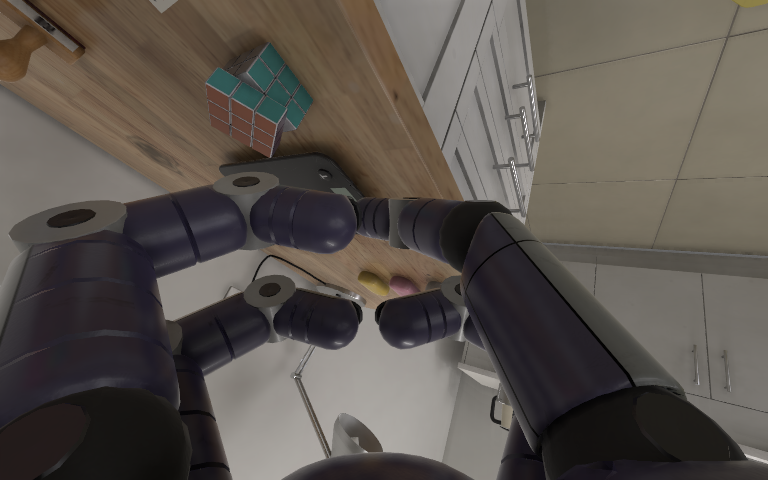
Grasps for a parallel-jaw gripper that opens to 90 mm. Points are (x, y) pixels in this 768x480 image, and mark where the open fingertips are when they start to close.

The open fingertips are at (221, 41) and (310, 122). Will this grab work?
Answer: Yes

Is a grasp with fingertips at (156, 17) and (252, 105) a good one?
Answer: No

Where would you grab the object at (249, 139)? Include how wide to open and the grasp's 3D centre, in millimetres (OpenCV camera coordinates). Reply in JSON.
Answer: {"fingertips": [[211, 61], [303, 134]], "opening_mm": 87, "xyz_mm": [-105, -120, 268]}

